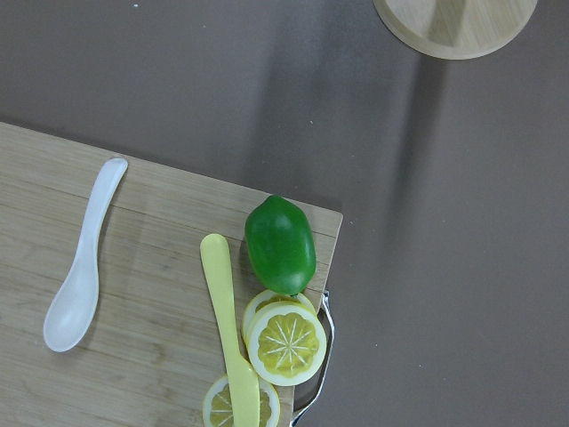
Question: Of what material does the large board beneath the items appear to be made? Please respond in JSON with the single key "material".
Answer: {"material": "wood or bamboo"}

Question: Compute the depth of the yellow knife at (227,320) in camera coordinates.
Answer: 31.3 cm

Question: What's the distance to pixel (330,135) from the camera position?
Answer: 35.0 cm

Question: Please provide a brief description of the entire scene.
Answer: A light brown board lies on a dark grey surface, holding a white spoon, a pale yellow-green knife, a glossy green object resembling a fruit or vegetable, and several lemon-like slices. A curved metal handle protrudes from the right side of the board. Part of a round, pale wooden object is visible at the top of the photograph.

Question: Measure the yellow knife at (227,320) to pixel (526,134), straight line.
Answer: 29.5 cm

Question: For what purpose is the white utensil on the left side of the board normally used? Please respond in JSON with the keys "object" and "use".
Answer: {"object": "white spoon", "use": "scooping and eating food such as soup"}

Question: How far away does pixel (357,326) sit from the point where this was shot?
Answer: 33.8 cm

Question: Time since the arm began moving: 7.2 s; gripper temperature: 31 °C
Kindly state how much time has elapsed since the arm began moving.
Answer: The arm began moving 7.2 s ago.

